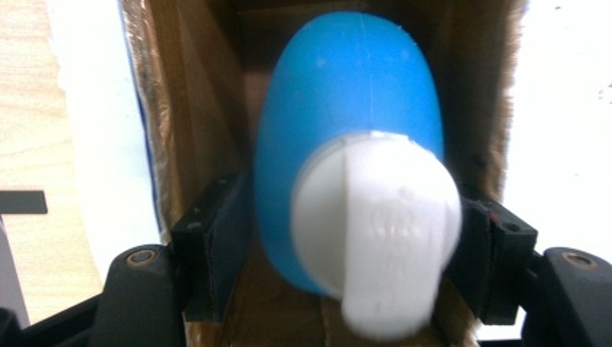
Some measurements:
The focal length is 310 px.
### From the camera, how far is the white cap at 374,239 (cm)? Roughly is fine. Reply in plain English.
The depth of the white cap at 374,239 is 6 cm.

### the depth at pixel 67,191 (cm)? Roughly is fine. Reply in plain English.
From the lens, pixel 67,191 is about 27 cm away.

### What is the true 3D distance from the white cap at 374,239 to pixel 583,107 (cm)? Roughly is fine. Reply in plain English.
The distance separating the white cap at 374,239 and pixel 583,107 is roughly 29 cm.

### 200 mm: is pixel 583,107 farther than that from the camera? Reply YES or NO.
YES

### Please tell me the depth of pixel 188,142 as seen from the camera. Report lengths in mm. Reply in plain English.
Seen from the camera, pixel 188,142 lies at a depth of 99 mm.

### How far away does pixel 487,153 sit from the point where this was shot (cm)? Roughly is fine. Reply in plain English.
Along the camera's viewing axis, pixel 487,153 is 9 cm out.

